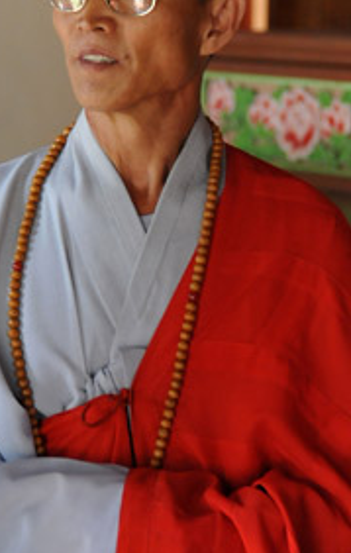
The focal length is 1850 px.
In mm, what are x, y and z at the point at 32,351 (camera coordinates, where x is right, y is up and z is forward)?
(-130, -68, 1676)

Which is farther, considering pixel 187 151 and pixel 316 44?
pixel 316 44

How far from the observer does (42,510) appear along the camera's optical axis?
158 centimetres

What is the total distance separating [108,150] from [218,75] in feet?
8.47

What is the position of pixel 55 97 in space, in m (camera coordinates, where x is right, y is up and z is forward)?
(-0.50, 0.74, 7.69)

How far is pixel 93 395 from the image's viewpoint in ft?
5.50

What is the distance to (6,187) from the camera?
174 cm

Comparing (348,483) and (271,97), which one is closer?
(348,483)

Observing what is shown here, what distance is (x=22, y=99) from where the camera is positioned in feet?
24.9

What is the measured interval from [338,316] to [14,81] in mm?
6006

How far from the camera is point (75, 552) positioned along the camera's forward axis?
158 centimetres

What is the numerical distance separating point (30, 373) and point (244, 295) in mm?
206

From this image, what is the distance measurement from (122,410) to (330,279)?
0.22 m

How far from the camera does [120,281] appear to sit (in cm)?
170

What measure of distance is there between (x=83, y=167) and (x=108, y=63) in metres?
0.13

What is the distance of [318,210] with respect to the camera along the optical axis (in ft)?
5.65

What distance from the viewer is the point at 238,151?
5.91 feet

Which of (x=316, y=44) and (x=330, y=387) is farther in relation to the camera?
(x=316, y=44)

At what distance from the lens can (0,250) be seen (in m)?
1.70

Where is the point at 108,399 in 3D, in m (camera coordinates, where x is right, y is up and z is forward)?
(-0.06, -0.11, 1.65)

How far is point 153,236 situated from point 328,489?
282mm
